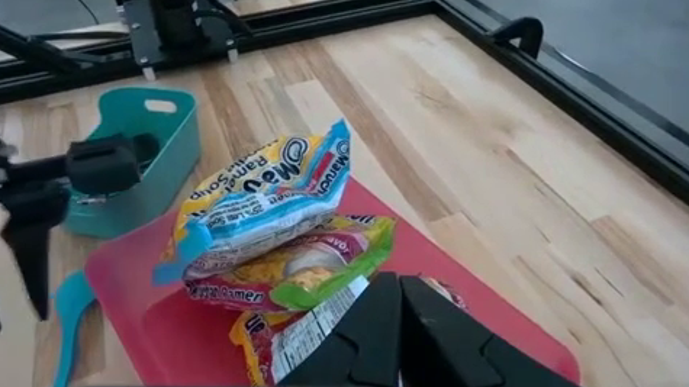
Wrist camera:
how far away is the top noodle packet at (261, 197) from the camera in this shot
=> 0.274 m or so.
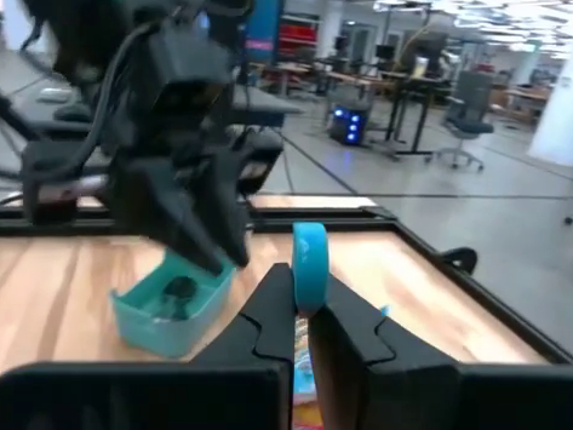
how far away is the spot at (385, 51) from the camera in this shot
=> 5.118 m or so.
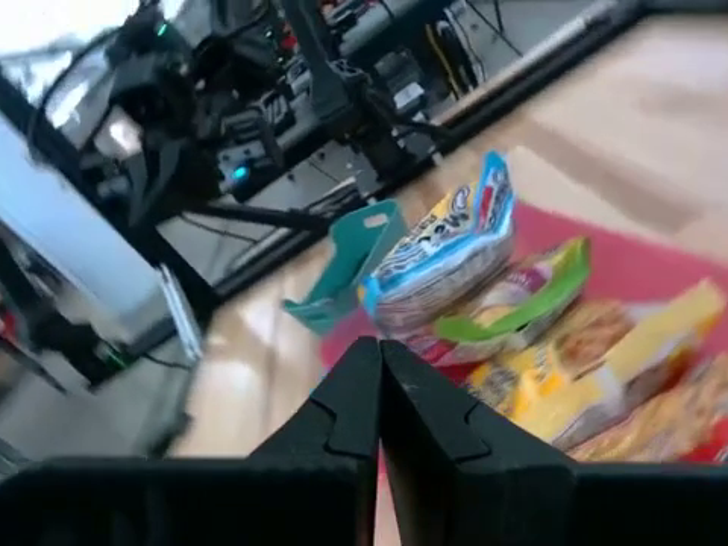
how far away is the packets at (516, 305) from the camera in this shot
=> 0.273 m or so.
